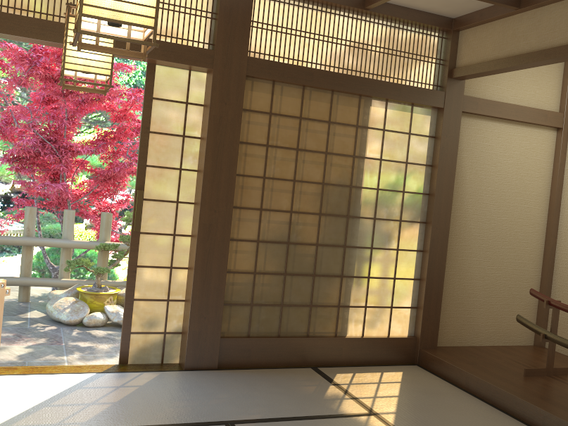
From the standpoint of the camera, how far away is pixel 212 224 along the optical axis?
4.65m

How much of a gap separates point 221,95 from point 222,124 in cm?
22

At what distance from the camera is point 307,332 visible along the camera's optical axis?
5.10 meters

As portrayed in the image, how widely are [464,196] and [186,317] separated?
8.71 feet

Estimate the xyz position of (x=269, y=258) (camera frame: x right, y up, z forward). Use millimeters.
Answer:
(-116, -360, 4935)

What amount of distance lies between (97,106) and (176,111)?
4030mm

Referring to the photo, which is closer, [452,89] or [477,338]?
[452,89]

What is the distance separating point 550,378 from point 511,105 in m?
2.37

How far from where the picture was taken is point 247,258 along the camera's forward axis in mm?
4866

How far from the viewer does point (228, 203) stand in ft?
15.3

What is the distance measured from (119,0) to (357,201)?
3.60 metres

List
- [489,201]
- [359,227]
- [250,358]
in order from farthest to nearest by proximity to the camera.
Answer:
[489,201]
[359,227]
[250,358]

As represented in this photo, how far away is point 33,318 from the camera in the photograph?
614cm

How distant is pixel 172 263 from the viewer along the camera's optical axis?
4.76 m

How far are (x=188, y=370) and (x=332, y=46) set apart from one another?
2.75 metres

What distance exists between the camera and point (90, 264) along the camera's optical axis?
651 cm

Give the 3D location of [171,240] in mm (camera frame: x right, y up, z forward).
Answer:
(-852, -207, 4748)

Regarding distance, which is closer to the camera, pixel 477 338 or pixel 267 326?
pixel 267 326

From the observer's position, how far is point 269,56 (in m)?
4.79

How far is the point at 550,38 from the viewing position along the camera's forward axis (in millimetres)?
4334

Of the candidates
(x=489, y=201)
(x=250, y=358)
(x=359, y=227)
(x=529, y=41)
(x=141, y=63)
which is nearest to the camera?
(x=529, y=41)

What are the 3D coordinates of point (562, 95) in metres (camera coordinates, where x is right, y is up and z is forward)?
(2.64, 1.12, 5.86)
